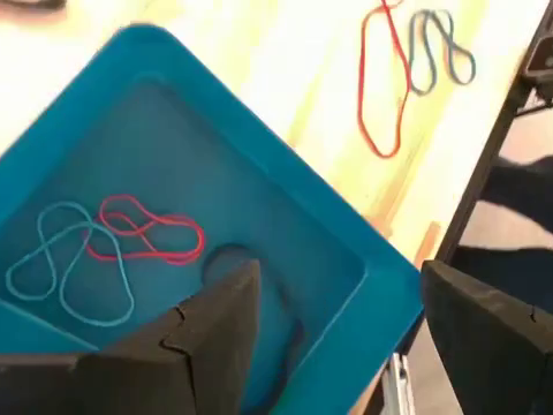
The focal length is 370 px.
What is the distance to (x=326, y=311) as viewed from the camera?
1.025 feet

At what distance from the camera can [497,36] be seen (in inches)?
13.03

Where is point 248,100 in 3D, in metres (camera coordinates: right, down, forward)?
(-0.019, -0.075, 0.267)

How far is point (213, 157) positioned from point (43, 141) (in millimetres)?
100

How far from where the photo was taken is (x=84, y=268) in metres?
0.246

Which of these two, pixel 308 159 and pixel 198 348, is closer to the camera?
pixel 198 348

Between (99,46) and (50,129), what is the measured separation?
7.2cm

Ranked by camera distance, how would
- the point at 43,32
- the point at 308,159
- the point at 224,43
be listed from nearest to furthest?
the point at 43,32 < the point at 224,43 < the point at 308,159

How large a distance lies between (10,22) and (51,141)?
0.241 ft

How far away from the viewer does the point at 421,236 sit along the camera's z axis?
0.337 metres

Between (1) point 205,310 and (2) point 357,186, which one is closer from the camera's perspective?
(1) point 205,310

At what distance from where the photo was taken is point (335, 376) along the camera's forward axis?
0.279 m

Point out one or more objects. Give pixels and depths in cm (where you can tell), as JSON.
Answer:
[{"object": "bin", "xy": [283, 151], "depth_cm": 22.3}, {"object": "blue band", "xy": [91, 225]}, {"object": "dark band", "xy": [230, 259]}, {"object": "red band", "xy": [150, 235]}]

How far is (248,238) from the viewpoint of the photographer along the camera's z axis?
0.920ft

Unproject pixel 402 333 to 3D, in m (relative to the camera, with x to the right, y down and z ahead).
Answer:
(0.090, 0.089, 0.256)

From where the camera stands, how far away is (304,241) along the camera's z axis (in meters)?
0.297

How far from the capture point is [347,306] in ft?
1.035

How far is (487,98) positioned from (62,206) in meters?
0.361
